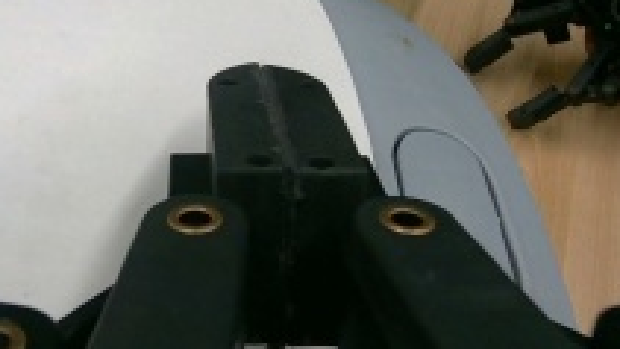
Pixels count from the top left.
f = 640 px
### Which is further into the scene, the point at <468, 186> or the point at <113, 159>?
the point at <468, 186>

### What's the range from the camera to the point at <189, 74>?
12.6 cm

### What's the distance from my viewpoint to the point near <448, 180>?
12.9 cm

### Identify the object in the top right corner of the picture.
It is a black mechanical device with finger-like parts, which looks like another robotic gripper.

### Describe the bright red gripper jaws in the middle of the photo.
The gripper jaws in the middle are black, not red, and they are pressed together.

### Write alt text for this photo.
A closed black robot gripper seen from above a white surface with a grey-blue rim, with a wood-look surface beyond it.

